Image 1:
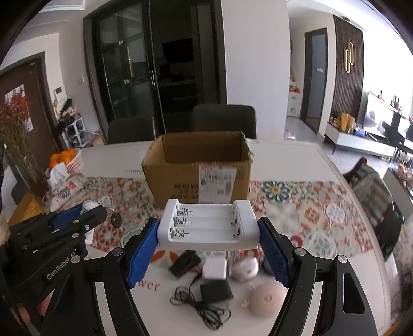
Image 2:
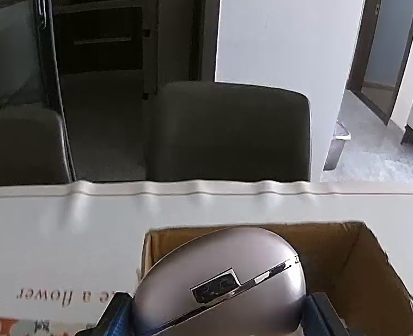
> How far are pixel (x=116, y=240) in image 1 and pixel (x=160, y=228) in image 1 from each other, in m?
Around 0.342 m.
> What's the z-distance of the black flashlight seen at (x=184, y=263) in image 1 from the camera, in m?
Around 0.279 m.
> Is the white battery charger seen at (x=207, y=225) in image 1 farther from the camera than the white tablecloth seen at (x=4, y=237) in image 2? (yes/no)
No.
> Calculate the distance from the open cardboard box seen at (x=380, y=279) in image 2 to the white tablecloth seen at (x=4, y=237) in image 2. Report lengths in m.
Around 0.565 m.
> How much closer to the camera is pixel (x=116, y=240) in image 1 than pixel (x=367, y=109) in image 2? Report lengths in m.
2.719 m.
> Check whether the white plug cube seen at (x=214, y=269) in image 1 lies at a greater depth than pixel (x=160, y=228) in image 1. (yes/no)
Yes.
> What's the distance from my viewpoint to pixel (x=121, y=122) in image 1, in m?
Around 0.824 m.
